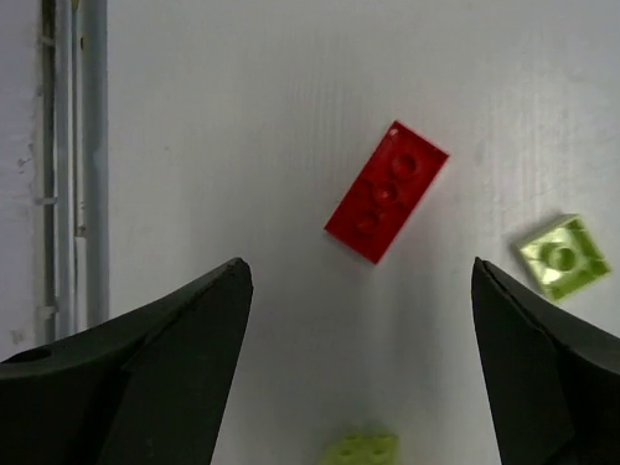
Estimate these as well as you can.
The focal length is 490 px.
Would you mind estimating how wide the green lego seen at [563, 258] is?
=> 0.03m.
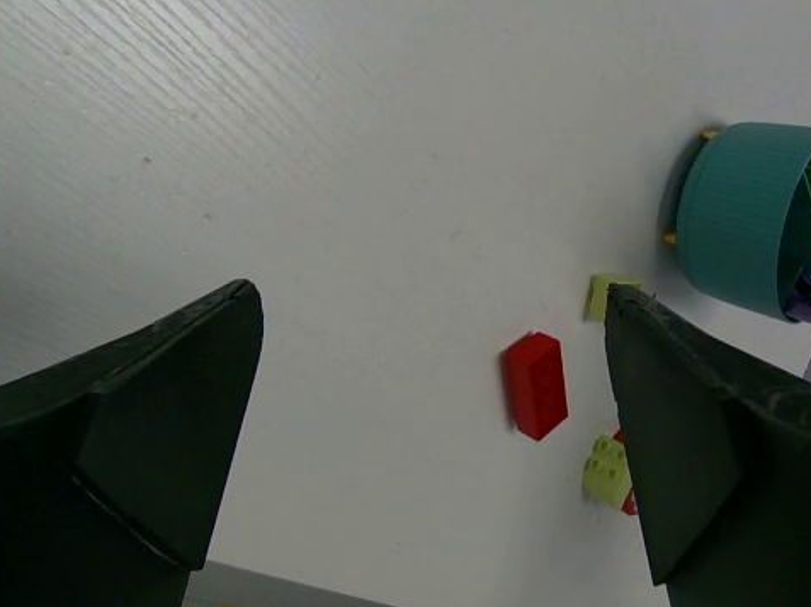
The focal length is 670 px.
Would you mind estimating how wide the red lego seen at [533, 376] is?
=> 0.04m.
